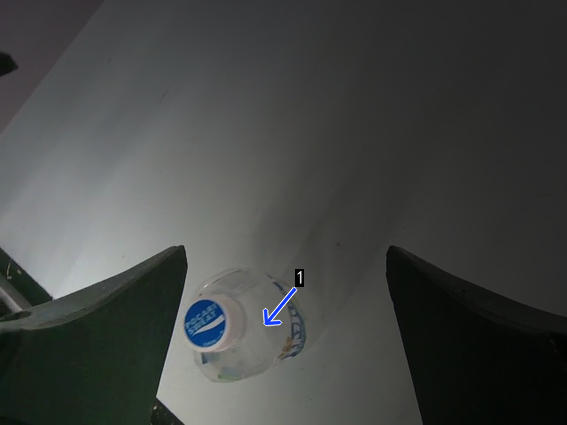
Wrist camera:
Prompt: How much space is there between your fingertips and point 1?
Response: 83 millimeters

